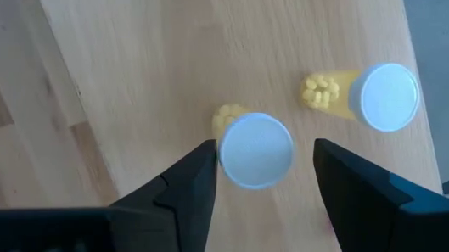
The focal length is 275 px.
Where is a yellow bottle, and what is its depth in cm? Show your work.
Position in the image: (255, 151)
Opposite edges: (217, 146), (293, 146)
Size in the image = 293 - 217 = 76 px
Physical size ≈ 2.6 cm
Distance from the camera = focal length · physical size / size in the image = 275 · 2.6 / 76 = 9.4 cm
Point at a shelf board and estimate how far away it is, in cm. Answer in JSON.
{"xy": [136, 51], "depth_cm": 14.2}
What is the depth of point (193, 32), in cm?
14.6
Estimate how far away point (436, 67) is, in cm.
136.8
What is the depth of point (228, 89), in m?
0.153
